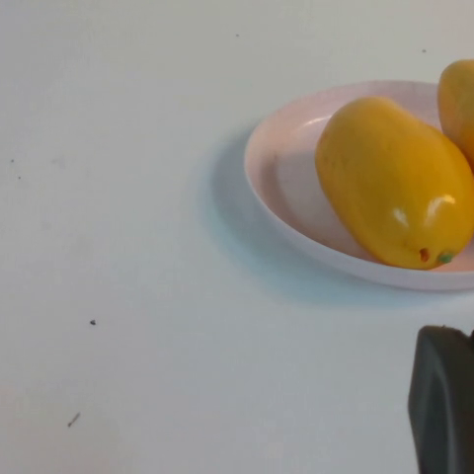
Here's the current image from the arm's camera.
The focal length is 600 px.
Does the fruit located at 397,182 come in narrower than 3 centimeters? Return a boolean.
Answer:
false
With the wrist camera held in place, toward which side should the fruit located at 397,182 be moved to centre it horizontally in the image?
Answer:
left
